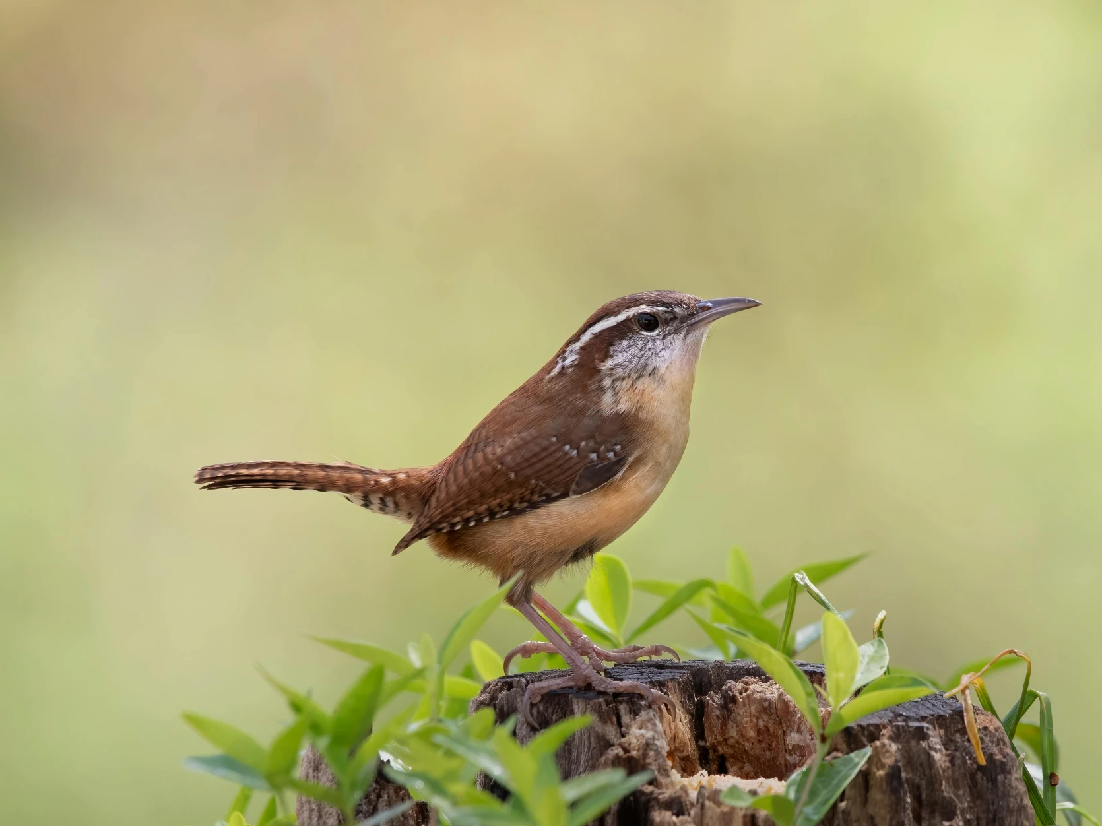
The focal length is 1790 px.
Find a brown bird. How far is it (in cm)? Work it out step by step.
Pixel: (549, 466)
Endpoints: (396, 551), (757, 305)
Size in the image = sqrt((757 - 396)^2 + (551 - 305)^2) = 437 px
Physical size ≈ 9.2 cm
Depth = focal length * physical size / size in the image = 1790 * 9.2 / 437 = 37.7 cm
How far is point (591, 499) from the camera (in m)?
0.368
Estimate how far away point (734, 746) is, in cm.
31.2
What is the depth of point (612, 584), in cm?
34.0
